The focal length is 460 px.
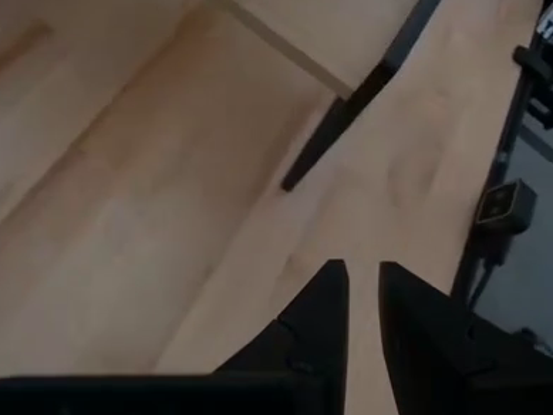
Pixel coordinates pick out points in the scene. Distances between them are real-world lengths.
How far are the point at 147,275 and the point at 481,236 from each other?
0.310m

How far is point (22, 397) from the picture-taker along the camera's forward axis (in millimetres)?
37

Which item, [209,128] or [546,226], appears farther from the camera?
[546,226]

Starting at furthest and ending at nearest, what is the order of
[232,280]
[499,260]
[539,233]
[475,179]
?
[539,233]
[475,179]
[499,260]
[232,280]

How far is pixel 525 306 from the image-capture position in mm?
1539

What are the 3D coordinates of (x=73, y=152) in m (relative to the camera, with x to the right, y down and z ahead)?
(-0.150, -0.041, 0.357)

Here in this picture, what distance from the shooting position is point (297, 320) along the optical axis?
74mm

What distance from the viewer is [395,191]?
440 millimetres

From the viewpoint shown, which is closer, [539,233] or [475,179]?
[475,179]

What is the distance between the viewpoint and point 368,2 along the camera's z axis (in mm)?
292

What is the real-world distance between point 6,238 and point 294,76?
27.4 centimetres

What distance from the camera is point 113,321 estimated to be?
0.328m

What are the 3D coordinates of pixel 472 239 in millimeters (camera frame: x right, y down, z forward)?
(197, 32, 444)

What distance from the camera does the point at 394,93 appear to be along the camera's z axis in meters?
0.478

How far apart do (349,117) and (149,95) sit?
187mm

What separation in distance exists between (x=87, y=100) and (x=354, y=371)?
30.2cm

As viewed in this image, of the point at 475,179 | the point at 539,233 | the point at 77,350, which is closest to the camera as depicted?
the point at 77,350

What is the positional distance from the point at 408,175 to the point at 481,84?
0.587 feet

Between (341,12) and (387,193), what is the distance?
0.199 meters

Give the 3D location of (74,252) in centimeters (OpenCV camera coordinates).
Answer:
(-14.0, 3.1, 33.5)

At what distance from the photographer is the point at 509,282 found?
154.9cm

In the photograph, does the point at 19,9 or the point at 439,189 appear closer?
the point at 19,9

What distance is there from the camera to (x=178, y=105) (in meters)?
0.395
